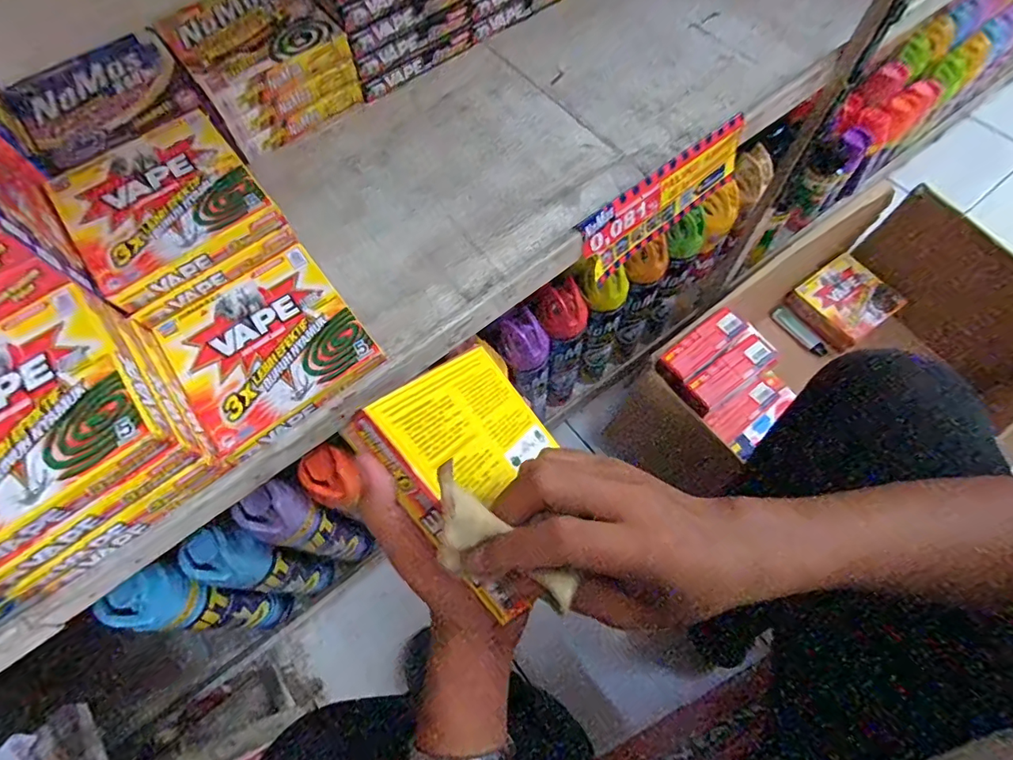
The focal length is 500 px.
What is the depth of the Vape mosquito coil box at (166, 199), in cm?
39.7
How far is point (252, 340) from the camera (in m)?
0.380
